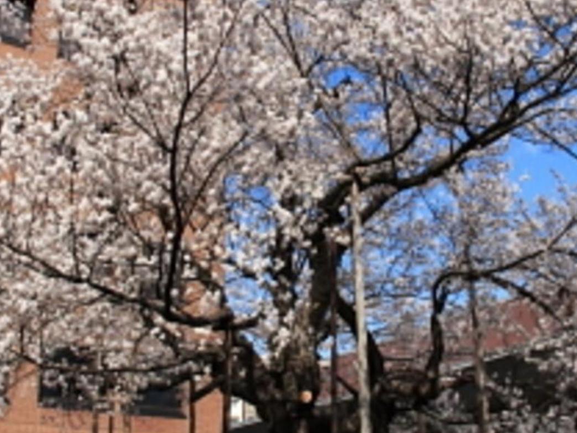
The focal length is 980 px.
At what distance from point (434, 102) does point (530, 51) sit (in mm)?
2009

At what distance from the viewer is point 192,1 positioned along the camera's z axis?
11.0 m

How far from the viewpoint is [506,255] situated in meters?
15.7

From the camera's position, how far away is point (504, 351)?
20.7 m

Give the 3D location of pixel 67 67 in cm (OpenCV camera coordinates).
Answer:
(-290, -195, 1298)

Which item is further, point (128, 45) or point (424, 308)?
point (424, 308)

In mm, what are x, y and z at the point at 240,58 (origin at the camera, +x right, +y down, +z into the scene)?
(-476, -1581, 9839)

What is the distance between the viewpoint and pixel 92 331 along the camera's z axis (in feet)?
41.9

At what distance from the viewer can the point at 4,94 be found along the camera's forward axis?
12107mm

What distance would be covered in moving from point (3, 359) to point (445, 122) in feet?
18.7

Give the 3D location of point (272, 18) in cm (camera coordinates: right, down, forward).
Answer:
(-19, -246, 1223)

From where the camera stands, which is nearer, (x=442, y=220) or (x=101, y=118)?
(x=101, y=118)

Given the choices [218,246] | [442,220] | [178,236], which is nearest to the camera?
[178,236]

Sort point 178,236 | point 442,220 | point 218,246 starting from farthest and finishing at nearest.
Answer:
1. point 442,220
2. point 218,246
3. point 178,236

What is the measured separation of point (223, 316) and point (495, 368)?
20.7 m

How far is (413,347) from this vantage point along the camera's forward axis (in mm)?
19385

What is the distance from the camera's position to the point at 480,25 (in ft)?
33.7

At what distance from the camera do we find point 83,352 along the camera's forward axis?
14.0 meters

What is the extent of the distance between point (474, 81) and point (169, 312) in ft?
13.8

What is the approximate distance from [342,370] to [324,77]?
10105 mm

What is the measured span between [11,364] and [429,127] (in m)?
6.39

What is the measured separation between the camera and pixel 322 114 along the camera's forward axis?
14.0 m

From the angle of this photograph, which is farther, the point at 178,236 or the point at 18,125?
the point at 18,125
